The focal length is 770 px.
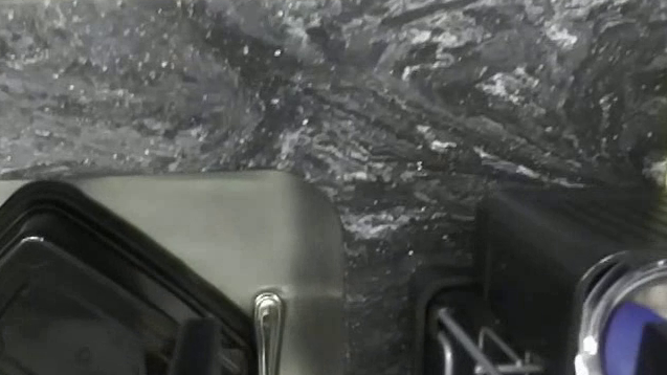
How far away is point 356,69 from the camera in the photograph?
0.387 m

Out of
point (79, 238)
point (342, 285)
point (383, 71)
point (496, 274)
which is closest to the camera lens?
point (496, 274)

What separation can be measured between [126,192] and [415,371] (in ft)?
0.768

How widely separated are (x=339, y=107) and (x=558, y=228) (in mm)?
129

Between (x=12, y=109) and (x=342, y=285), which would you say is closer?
(x=12, y=109)

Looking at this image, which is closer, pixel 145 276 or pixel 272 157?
pixel 272 157

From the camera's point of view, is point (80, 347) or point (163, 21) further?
point (80, 347)

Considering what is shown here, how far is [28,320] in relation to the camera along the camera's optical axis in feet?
1.582

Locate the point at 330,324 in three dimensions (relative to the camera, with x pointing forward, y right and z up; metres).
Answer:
(0.532, -0.002, -0.096)

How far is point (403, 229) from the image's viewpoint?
40.9cm

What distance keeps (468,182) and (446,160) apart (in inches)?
0.68

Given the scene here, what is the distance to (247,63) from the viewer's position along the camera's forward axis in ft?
1.242

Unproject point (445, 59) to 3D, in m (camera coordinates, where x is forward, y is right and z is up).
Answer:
(0.391, 0.055, 0.063)

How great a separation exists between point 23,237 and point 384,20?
0.845ft

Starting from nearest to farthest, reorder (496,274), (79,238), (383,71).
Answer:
(496,274) < (383,71) < (79,238)

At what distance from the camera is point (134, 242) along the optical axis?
51.6 cm

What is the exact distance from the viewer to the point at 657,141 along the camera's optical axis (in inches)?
16.29

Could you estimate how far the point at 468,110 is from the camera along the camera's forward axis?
0.399 m

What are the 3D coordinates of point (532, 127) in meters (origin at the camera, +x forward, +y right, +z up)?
(0.404, 0.101, 0.030)

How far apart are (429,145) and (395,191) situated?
0.096 feet

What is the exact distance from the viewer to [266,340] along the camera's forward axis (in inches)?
21.78

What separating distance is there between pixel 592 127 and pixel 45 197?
33.4cm

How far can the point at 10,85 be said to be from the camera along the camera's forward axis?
0.363 metres
